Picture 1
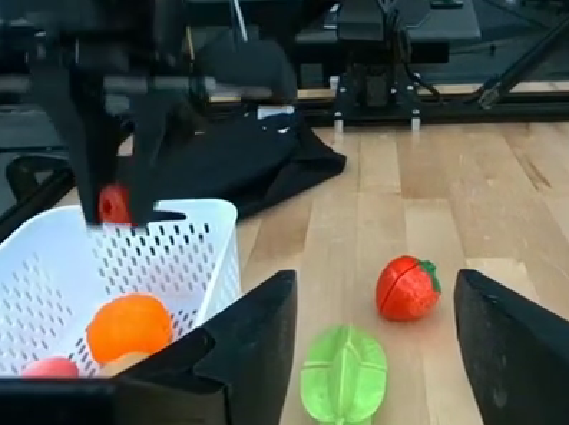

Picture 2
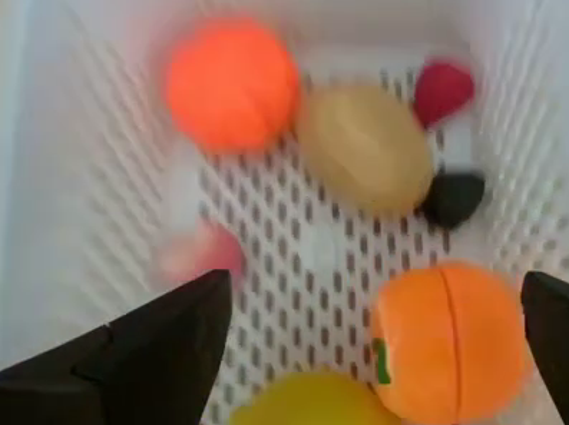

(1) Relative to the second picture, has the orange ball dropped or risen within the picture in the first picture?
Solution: Dropped.
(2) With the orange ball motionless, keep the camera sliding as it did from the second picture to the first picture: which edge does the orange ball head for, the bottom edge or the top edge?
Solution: The bottom edge.
